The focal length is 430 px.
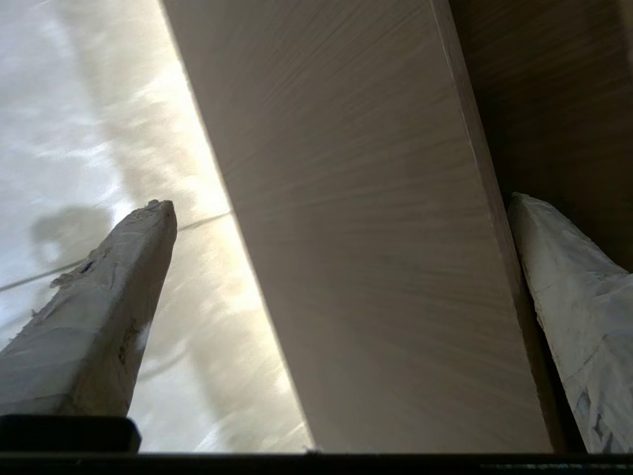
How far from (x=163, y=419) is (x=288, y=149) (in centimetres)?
40.2

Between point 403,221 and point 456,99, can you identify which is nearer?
point 456,99

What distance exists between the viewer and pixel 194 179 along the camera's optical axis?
49.7 centimetres

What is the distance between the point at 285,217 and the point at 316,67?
86mm

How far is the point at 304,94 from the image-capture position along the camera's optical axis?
0.567ft

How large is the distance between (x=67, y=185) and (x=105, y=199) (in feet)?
0.13

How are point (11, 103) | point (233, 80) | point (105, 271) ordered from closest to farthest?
point (105, 271) < point (233, 80) < point (11, 103)

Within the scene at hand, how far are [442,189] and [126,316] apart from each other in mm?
90

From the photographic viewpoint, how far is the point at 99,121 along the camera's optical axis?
1.505ft

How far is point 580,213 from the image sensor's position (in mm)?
114

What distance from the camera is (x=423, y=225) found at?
13.7cm

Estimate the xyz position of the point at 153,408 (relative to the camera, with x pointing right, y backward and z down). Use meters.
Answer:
(-0.181, -0.471, 0.190)

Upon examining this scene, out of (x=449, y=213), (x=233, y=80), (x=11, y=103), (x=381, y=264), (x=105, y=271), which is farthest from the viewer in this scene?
(x=11, y=103)

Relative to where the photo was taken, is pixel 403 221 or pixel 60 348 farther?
pixel 403 221

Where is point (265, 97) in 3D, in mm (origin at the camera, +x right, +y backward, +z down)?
(-24, -203, -66)

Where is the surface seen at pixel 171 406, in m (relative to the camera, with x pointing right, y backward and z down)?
(-0.164, -0.479, 0.192)

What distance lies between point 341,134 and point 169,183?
0.37m

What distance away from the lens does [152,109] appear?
481mm

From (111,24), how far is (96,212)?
0.21m

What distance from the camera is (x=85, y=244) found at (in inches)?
17.83

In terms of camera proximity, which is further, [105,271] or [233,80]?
[233,80]

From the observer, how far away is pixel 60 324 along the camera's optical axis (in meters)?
0.08

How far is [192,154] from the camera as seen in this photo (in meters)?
0.50
